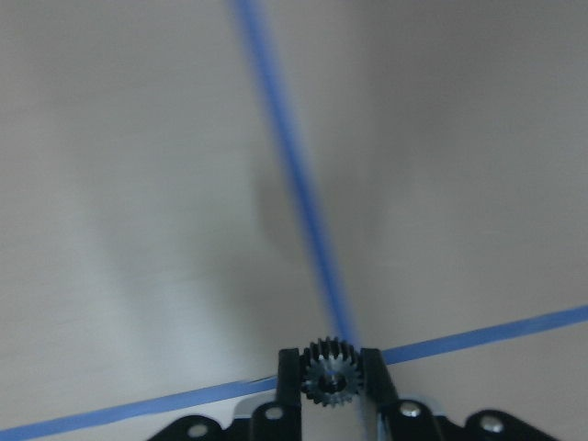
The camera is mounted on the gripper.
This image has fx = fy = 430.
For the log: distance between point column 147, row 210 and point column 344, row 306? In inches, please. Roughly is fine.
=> Estimated: 5 inches.
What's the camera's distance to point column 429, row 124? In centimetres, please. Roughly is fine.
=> Close to 21 centimetres.
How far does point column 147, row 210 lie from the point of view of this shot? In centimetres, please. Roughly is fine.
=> About 22 centimetres from the camera.
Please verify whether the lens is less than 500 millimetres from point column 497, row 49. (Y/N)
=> Y
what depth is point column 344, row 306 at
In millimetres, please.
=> Roughly 236 millimetres from the viewpoint.
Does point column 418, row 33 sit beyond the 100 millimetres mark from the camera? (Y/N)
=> Y
